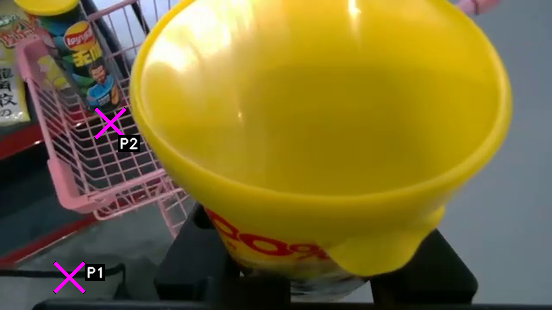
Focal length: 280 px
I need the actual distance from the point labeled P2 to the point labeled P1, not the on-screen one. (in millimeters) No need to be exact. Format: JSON {"result_mm": 709}
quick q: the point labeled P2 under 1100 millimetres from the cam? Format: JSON {"result": true}
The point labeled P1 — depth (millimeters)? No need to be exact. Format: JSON {"result_mm": 925}
